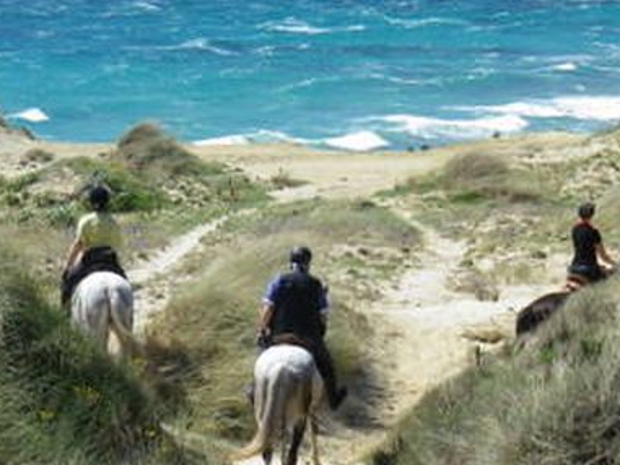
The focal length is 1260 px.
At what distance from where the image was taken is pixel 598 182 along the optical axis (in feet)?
88.8

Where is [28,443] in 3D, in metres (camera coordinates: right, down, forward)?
(-1.99, 1.49, 8.83)

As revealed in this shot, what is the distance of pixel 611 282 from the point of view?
12745 mm

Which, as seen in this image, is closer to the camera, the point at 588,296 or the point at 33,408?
the point at 33,408

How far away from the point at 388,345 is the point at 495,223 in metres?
8.16

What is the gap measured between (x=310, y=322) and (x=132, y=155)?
852 inches

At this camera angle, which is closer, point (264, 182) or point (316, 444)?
point (316, 444)

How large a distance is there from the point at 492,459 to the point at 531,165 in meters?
19.8

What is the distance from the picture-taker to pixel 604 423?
31.5 feet

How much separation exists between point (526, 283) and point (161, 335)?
256 inches

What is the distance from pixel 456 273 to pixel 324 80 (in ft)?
133

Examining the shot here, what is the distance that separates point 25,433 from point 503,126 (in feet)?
136

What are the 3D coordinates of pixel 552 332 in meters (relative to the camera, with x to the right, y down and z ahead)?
(2.23, 0.92, 11.79)

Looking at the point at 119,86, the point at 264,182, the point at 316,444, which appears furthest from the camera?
the point at 119,86

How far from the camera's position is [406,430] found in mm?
11662

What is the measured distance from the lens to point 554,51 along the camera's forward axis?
2749 inches

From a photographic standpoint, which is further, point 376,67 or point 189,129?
point 376,67

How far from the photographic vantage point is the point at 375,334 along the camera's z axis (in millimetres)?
15463

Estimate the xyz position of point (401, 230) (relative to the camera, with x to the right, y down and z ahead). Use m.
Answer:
(1.56, -0.04, 21.75)

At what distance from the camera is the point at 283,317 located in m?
11.0

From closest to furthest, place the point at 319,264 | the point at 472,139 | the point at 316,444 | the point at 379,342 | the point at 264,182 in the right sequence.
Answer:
the point at 316,444 < the point at 379,342 < the point at 319,264 < the point at 264,182 < the point at 472,139

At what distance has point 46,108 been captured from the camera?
5173cm

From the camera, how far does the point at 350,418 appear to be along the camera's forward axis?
13.4 m
